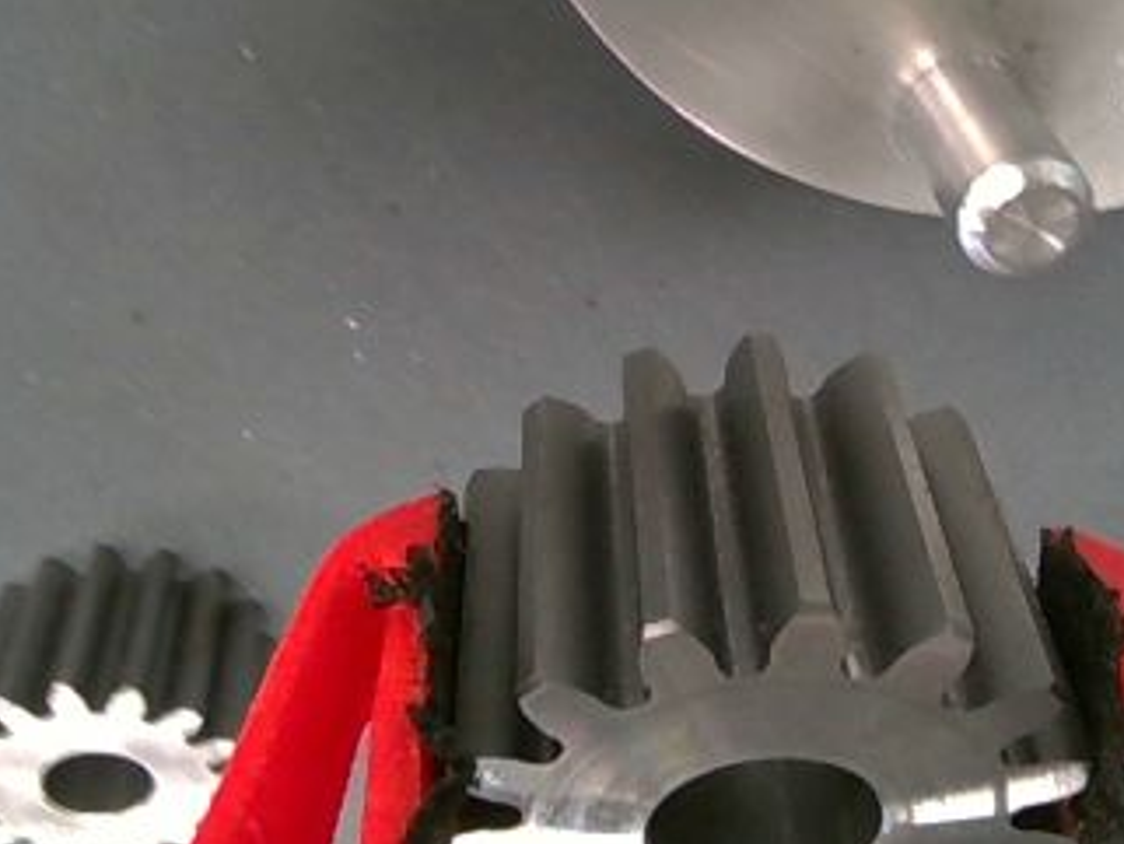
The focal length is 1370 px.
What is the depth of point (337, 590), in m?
0.081
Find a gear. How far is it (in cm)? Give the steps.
Pixel: (761, 709)
Edge pixels: (463, 668), (1055, 668)
Size in the image = 1055 - 463 = 592 px
Physical size ~ 3.6 cm
Depth = focal length * physical size / size in the image = 1370 * 3.6 / 592 = 8.3 cm
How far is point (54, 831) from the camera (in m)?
0.185
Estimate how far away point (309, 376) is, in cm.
17.7
